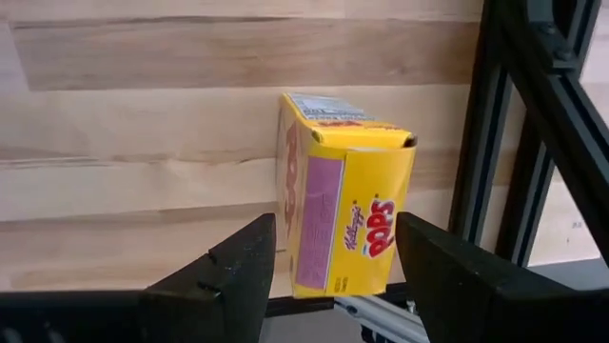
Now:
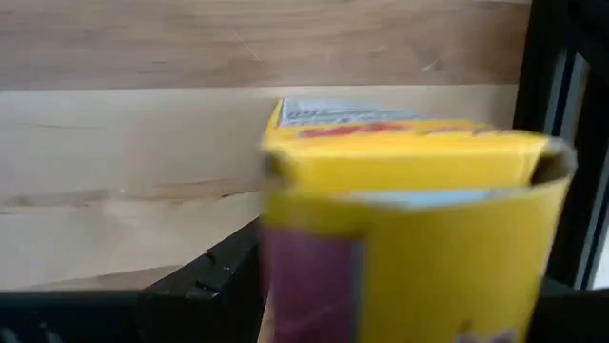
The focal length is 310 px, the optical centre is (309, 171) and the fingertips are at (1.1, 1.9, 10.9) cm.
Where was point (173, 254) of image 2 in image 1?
[209, 199]
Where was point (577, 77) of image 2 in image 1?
[509, 83]
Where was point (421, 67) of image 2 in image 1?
[387, 71]
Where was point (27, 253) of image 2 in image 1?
[118, 192]
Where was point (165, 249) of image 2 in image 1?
[204, 195]
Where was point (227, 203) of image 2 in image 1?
[246, 165]
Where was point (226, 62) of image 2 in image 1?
[246, 70]
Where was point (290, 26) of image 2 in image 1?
[290, 44]
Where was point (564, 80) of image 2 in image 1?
[499, 84]
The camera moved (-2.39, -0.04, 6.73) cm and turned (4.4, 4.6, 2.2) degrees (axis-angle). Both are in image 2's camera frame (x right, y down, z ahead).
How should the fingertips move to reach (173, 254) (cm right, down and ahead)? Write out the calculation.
Same point in image 1: (209, 199)
Lens distortion: small
Without the rotation = (209, 199) rotated by (-4.4, -4.6, -2.2) degrees = (181, 229)
Shift in y = 229 - 254 = -25 px
Pixels from centre = 229 - 171 = 58 px
Depth = (focal length * move down - pixels from centre * move ahead) / shift = (310 * (-0.04) - 58 * 6.73) / (-25) = (-12.4 - 390.34) / (-25) = -402.74 / (-25) = 16.1 cm
Right of the camera = (x - centre x) * depth / focal length = (173 - 309) * 16.1 / 310 = -7.1 cm
Down from the camera = (y - centre y) * depth / focal length = (254 - 171) * 16.1 / 310 = 4.3 cm
From the fingertips = (right, down, depth) - fingertips = (-7.1, 4.3, 16.1) - (1.1, 1.9, 10.9) = (-8.2, 2.4, 5.2) cm
Would closing now pinch that exact spot? no
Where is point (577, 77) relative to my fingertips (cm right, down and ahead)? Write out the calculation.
Same point in image 1: (509, 83)
Lens distortion: small
Without the rotation = (509, 83) rotated by (-4.4, -4.6, -2.2) degrees = (469, 105)
Shift in x = 469 - 577 = -108 px
Pixels from centre = 469 - 309 = 160 px
Depth = (focal length * move right - pixels from centre * move ahead) / shift = (310 * (-2.39) - 160 * 6.73) / (-108) = (-740.9 - 1076.8) / (-108) = -1817.7 / (-108) = 16.8 cm
Right of the camera = (x - centre x) * depth / focal length = (577 - 309) * 16.8 / 310 = 14.5 cm
Down from the camera = (y - centre y) * depth / focal length = (77 - 171) * 16.8 / 310 = -5.1 cm
From the fingertips = (right, down, depth) - fingertips = (14.5, -5.1, 16.8) - (1.1, 1.9, 10.9) = (13.4, -7.0, 5.9) cm
Would closing now pinch that exact spot? no
